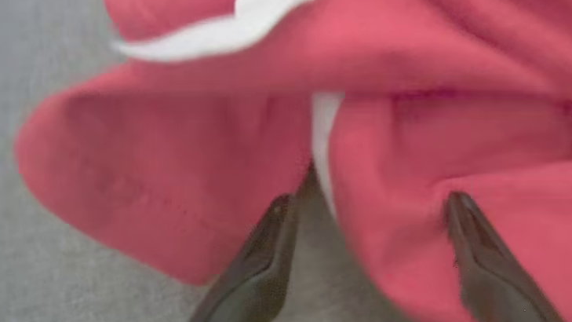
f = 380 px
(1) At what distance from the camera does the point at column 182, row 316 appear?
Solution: 11.9 centimetres
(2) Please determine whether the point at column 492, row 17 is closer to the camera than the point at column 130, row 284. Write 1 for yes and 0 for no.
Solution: 1
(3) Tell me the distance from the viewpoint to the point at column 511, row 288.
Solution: 6.6 centimetres
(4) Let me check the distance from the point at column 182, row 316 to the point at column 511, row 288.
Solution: 9.3 centimetres
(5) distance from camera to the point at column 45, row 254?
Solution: 12.9 centimetres
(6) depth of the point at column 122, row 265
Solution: 12.7 centimetres
